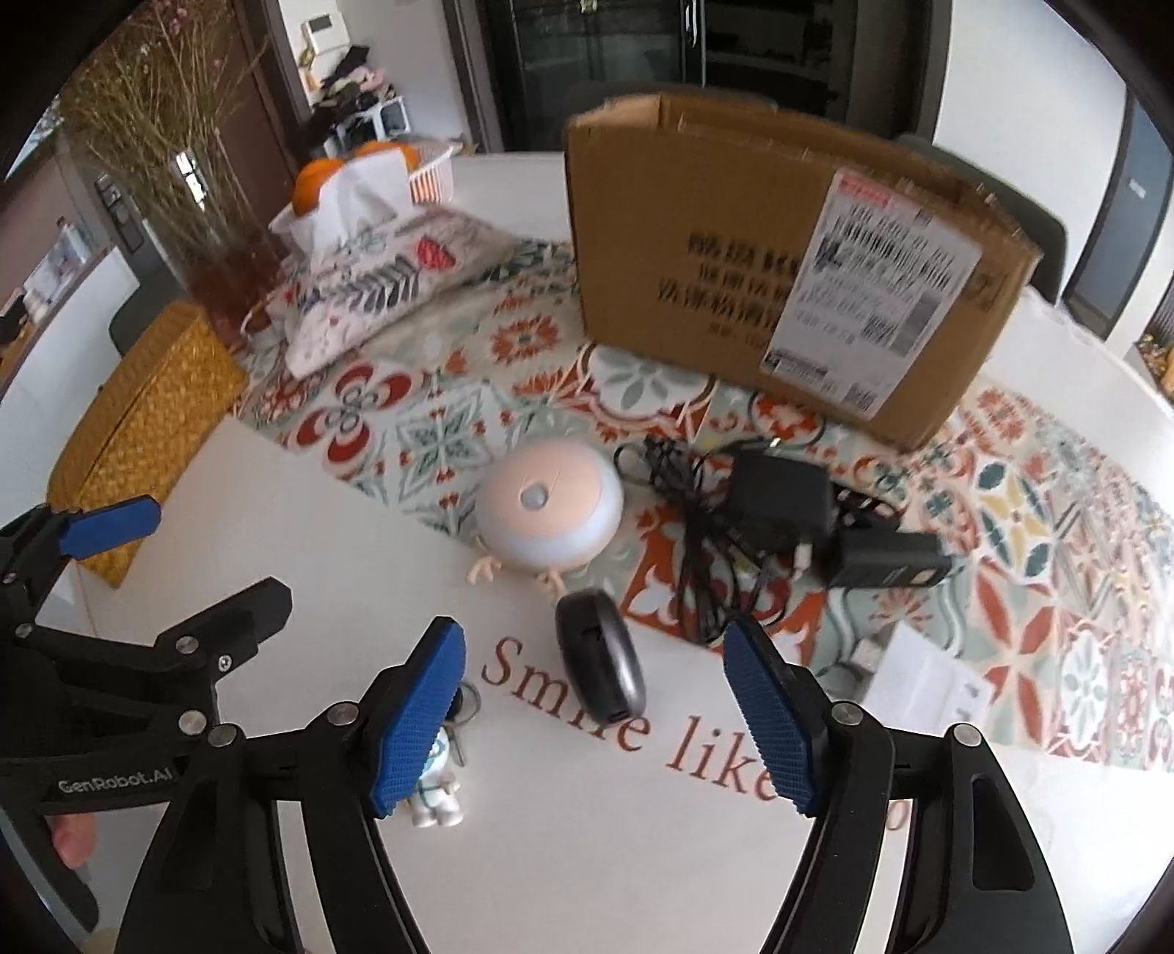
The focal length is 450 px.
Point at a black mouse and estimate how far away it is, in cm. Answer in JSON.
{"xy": [596, 647], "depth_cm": 15.1}
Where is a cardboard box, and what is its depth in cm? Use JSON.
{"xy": [792, 256], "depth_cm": 17.5}
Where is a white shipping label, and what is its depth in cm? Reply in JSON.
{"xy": [882, 273], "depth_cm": 15.6}
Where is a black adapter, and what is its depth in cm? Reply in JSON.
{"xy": [874, 558], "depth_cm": 17.9}
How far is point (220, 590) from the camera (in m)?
0.230
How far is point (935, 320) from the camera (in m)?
0.157
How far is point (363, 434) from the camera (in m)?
0.280
